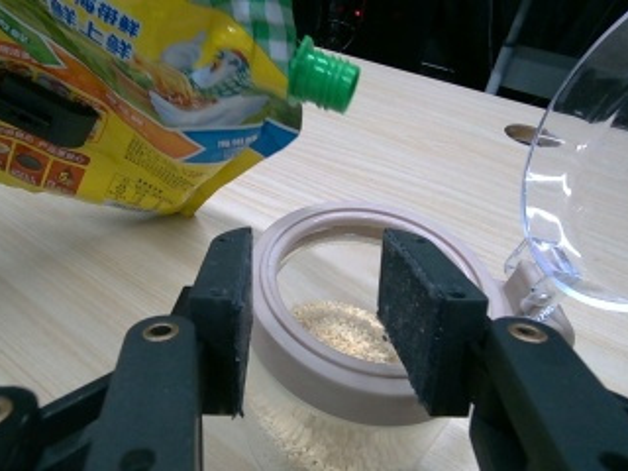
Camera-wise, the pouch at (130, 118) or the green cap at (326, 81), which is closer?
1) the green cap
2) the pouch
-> 1) the green cap
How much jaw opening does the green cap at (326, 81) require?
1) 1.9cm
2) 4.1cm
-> 1) 1.9cm
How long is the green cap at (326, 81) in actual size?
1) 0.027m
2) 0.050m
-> 1) 0.027m
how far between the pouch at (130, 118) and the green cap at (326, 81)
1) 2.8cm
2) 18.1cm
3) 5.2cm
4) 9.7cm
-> 4) 9.7cm
